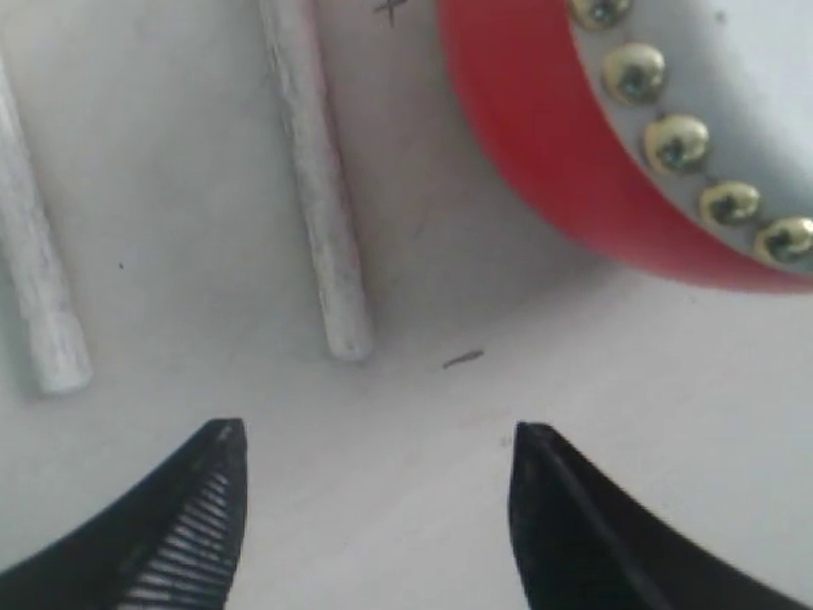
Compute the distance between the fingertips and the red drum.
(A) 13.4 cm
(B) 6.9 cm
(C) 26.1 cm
B
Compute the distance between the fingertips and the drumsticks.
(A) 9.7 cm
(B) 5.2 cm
A
